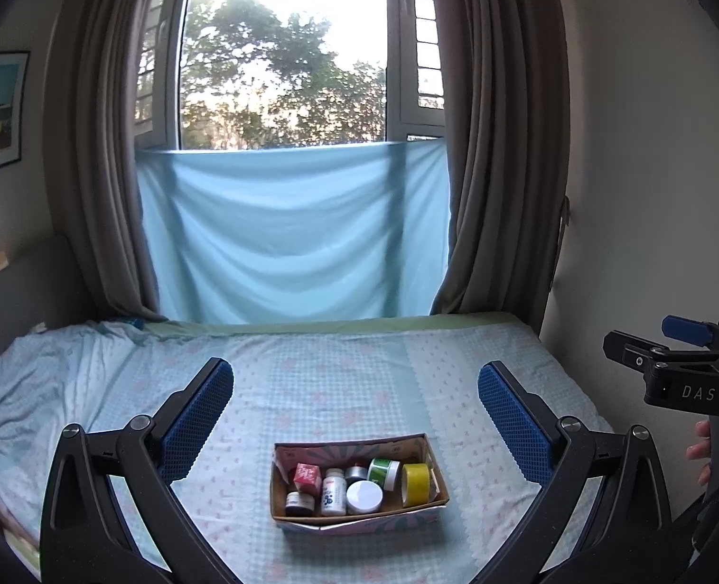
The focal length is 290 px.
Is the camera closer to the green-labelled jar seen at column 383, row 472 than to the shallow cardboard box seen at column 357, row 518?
no
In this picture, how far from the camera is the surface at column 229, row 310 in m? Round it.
1.23 metres
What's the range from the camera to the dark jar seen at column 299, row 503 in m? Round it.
0.44 metres
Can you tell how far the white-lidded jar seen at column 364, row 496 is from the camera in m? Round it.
0.46 metres
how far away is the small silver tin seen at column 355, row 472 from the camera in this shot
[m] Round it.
0.52 metres
